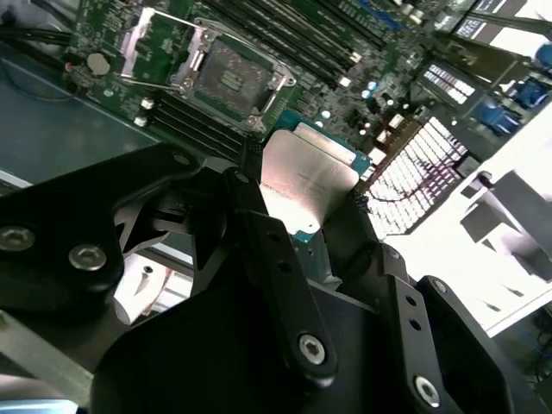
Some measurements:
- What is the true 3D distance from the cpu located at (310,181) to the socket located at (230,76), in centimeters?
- approx 21.1 centimeters
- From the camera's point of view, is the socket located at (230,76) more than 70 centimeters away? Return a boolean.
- false
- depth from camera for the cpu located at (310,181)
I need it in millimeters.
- 147 millimeters.
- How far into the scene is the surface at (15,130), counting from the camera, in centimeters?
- Around 25.8 centimeters.
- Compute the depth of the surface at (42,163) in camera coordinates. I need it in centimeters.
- Roughly 24.9 centimeters.
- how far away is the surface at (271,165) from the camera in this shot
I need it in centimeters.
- About 14.4 centimeters.
